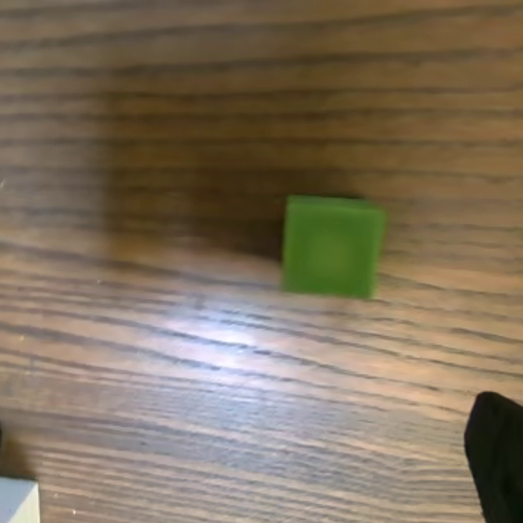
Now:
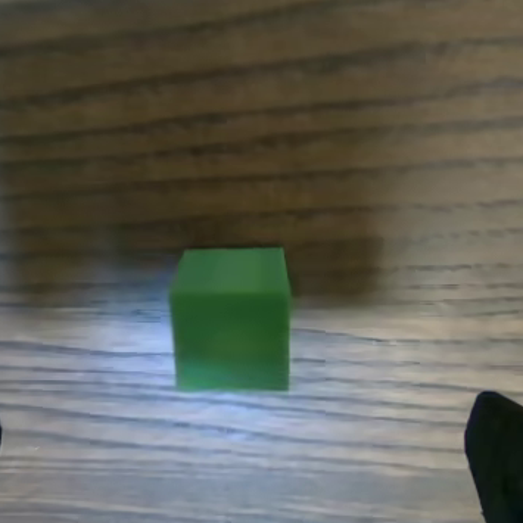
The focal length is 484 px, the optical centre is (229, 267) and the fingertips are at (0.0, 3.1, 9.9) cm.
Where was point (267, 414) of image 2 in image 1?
[335, 348]
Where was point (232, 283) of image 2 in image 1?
[337, 206]
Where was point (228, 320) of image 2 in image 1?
[330, 236]
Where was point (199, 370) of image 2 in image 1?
[301, 278]
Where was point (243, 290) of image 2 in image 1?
[347, 211]
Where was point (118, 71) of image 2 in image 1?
[256, 51]
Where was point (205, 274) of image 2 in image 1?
[311, 205]
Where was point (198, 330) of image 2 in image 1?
[305, 243]
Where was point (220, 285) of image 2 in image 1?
[328, 206]
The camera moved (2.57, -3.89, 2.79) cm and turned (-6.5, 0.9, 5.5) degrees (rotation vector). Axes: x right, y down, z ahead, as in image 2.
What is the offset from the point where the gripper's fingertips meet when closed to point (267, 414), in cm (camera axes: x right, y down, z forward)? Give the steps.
Same point in image 1: (335, 348)
Lens distortion: small
With the camera's turn undone = (335, 348) rotated by (6.5, -0.9, -5.5) degrees = (330, 282)
Disparity in y = 282 - 414 = -132 px
Pixels from centre = 282 - 267 = 15 px
Depth = (focal length × move down - pixels from centre × move ahead) / disparity = (484 × (-3.89) - 15 × 2.79) / (-132) = (-1882.76 - 41.85) / (-132) = -1924.61 / (-132) = 14.6 cm
Right of the camera = (x - centre x) × depth / focal length = (267 - 229) × 14.6 / 484 = 1.1 cm
Down from the camera = (y - centre y) × depth / focal length = (414 - 267) × 14.6 / 484 = 4.4 cm
Offset = (right, down, depth) - fingertips = (1.1, 4.4, 14.6) - (0.0, 3.1, 9.9) = (1.1, 1.3, 4.7) cm
Would closing now pinch that exact spot? no
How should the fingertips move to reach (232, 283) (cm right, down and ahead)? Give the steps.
Same point in image 1: (337, 206)
Lens distortion: small
With the camera's turn undone = (337, 206) rotated by (6.5, -0.9, -5.5) degrees = (322, 140)
Disparity in y = 140 - 283 = -143 px
Pixels from centre = 140 - 267 = -127 px
Depth = (focal length × move down - pixels from centre × move ahead) / disparity = (484 × (-3.89) - (-127) × 2.79) / (-143) = (-1882.76 - (-354.33)) / (-143) = -1528.43 / (-143) = 10.7 cm
Right of the camera = (x - centre x) × depth / focal length = (232 - 229) × 10.7 / 484 = 0.1 cm
Down from the camera = (y - centre y) × depth / focal length = (283 - 267) × 10.7 / 484 = 0.4 cm
Offset = (right, down, depth) - fingertips = (0.1, 0.4, 10.7) - (0.0, 3.1, 9.9) = (0.1, -2.7, 0.8) cm
Would closing now pinch that exact spot? no
